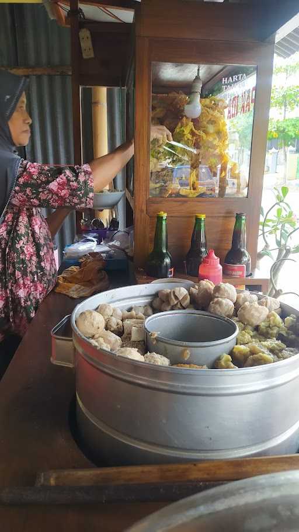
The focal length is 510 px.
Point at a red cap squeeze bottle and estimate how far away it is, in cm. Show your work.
Location: (211, 268)
Opposite edges: (210, 249), (214, 284)
Size in the image = sqrt((214 - 210)**2 + (284 - 249)**2) = 35 px
Physical size ~ 12.5 cm
Depth = focal length * physical size / size in the image = 510 * 12.5 / 35 = 182.1 cm
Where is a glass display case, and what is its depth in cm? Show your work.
Location: (204, 132)
Opposite edges: (196, 197), (208, 65)
Size in the image = sqrt((208 - 196)**2 + (197 - 65)**2) = 133 px
Physical size ~ 56.9 cm
Depth = focal length * physical size / size in the image = 510 * 56.9 / 133 = 218.2 cm
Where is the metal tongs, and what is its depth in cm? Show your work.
Location: (180, 146)
Opposite edges: (163, 146), (195, 153)
Size in the image = sqrt((195 - 163)**2 + (153 - 146)**2) = 33 px
Physical size ~ 14.2 cm
Depth = focal length * physical size / size in the image = 510 * 14.2 / 33 = 219.5 cm
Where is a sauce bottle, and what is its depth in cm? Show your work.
Location: (160, 251)
Opposite edges: (159, 278), (162, 212)
Size in the image = sqrt((162 - 159)**2 + (278 - 212)**2) = 66 px
Physical size ~ 28.4 cm
Depth = focal length * physical size / size in the image = 510 * 28.4 / 66 = 219.5 cm
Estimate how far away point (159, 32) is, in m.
2.049
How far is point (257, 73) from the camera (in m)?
2.133
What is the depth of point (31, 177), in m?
2.159
